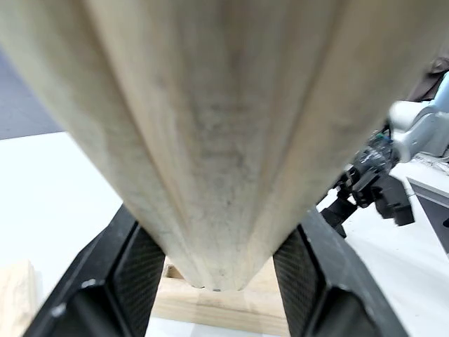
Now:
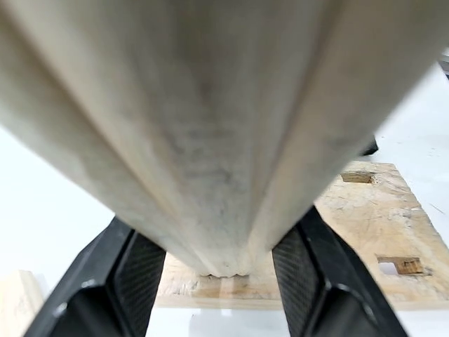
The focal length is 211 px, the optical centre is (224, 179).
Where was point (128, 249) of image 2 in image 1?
on the gripper
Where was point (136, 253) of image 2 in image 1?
on the gripper
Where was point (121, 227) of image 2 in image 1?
on the gripper
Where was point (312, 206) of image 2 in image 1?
on the gripper
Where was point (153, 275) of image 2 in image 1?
on the gripper
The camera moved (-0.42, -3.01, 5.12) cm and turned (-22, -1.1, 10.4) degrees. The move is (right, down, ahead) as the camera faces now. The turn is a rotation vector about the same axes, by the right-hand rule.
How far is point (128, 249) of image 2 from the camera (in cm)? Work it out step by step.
Match in image 1: it moves with the camera, so can't triangulate
Depth ≈ 6.0 cm
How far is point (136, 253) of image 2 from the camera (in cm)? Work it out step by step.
Match in image 1: it moves with the camera, so can't triangulate
Depth ≈ 6.3 cm
